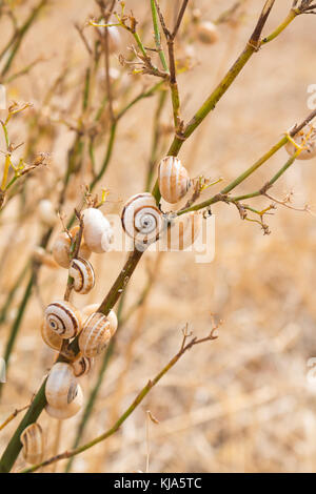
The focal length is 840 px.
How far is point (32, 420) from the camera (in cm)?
29.0
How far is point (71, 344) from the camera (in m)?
0.285
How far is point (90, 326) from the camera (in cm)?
27.0
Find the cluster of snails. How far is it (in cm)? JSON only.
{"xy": [76, 317], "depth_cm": 27.2}
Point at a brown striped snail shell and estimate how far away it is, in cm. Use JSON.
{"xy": [142, 218], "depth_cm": 26.5}
